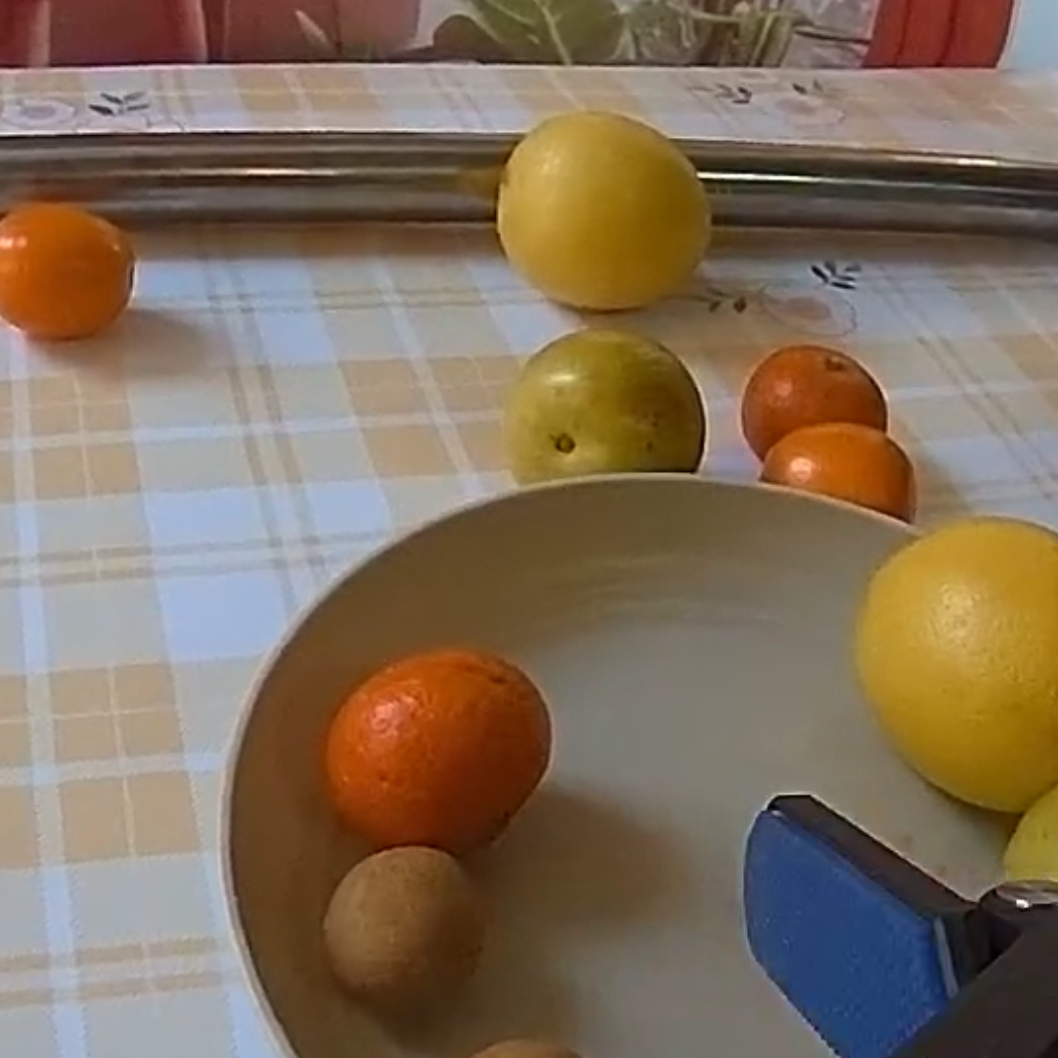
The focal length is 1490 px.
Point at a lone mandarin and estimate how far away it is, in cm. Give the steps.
Pixel: (54, 269)
Edges: (56, 202), (56, 345)
Apparent size = 345 - 202 = 143 px
Real size: about 3.7 cm
Depth = focal length * real size / apparent size = 1490 * 3.7 / 143 = 38.6 cm
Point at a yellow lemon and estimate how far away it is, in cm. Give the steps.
Pixel: (600, 210)
Edges: (495, 211), (708, 211)
Apparent size = 708 - 495 = 213 px
Real size: about 6.0 cm
Depth = focal length * real size / apparent size = 1490 * 6.0 / 213 = 42.0 cm
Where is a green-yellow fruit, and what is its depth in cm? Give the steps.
Pixel: (606, 408)
Edges: (505, 411), (702, 398)
Apparent size = sqrt((702 - 505)^2 + (411 - 398)^2) = 197 px
Real size: about 4.5 cm
Depth = focal length * real size / apparent size = 1490 * 4.5 / 197 = 34.0 cm
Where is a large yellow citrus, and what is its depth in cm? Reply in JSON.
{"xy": [1001, 665], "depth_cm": 25.0}
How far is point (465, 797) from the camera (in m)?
0.242
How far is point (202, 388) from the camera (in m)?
0.378
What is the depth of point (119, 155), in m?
0.422
